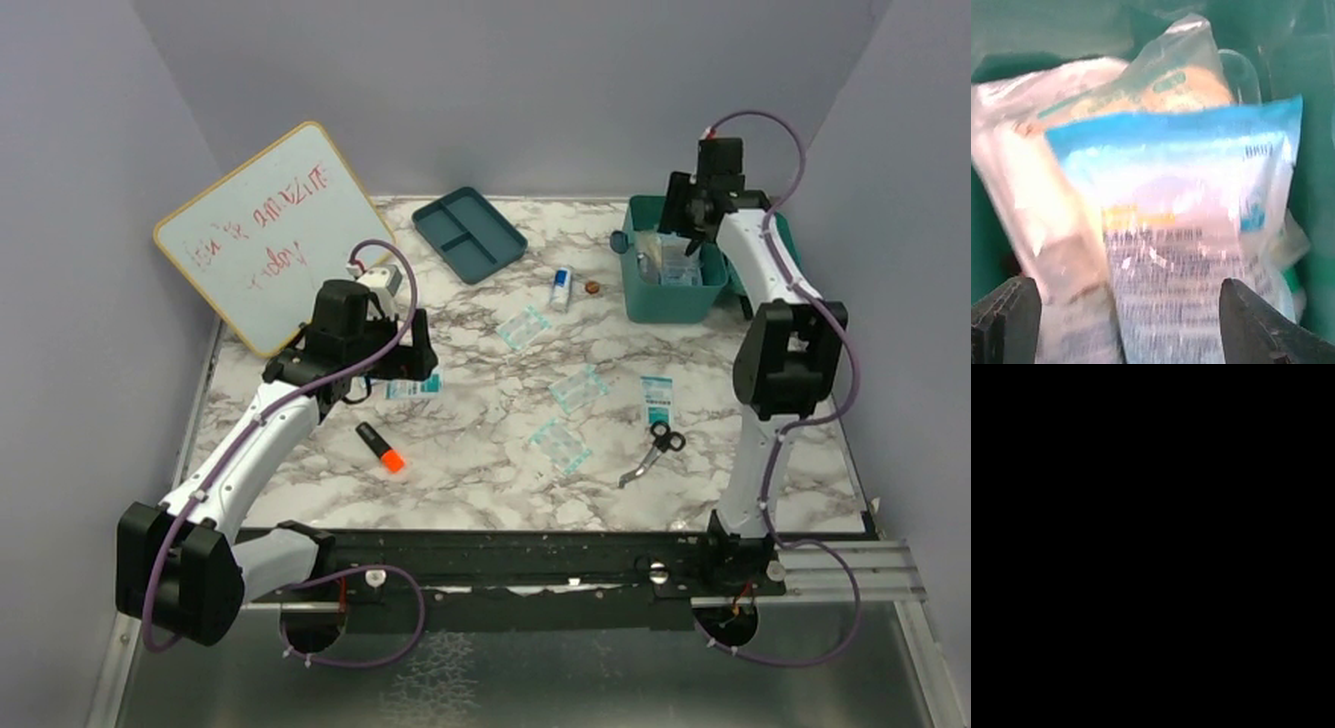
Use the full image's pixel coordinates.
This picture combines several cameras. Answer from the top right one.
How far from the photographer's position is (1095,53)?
0.851 ft

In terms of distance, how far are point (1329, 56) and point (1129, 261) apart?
10.0 centimetres

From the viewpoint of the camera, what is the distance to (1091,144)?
7.86 inches

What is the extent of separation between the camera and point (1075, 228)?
9.02 inches

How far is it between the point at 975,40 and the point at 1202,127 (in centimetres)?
9.7

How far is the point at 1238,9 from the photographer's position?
0.741ft

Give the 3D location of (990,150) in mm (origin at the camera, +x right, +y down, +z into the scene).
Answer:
(-72, -14, 231)

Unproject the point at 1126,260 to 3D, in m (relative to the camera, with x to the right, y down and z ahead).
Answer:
(-0.010, 0.030, 0.200)

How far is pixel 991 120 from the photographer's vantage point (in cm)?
23.8

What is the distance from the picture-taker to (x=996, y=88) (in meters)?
0.247

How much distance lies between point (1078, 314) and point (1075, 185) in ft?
0.187

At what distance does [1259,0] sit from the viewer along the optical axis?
0.684ft

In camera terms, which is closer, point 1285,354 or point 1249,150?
point 1285,354

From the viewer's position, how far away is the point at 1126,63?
0.275 m

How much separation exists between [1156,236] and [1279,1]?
97 mm

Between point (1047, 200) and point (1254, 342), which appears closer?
point (1254, 342)
